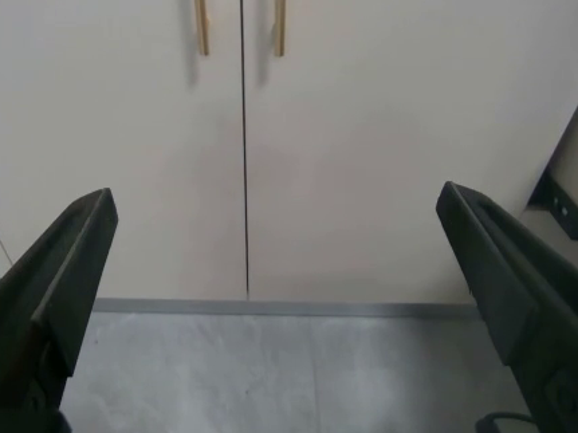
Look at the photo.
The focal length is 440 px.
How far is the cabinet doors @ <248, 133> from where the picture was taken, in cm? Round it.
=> 55 cm
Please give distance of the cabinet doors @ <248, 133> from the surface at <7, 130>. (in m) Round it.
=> 0.31 m
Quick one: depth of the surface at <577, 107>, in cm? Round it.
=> 58 cm
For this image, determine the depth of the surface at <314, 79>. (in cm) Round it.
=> 51 cm
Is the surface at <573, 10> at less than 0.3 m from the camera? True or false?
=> false
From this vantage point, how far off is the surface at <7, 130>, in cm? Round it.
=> 53 cm
